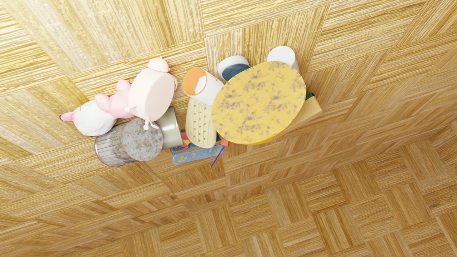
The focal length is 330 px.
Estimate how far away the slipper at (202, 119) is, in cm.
110.7
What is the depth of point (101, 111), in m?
0.834
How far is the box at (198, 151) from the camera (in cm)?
132.6
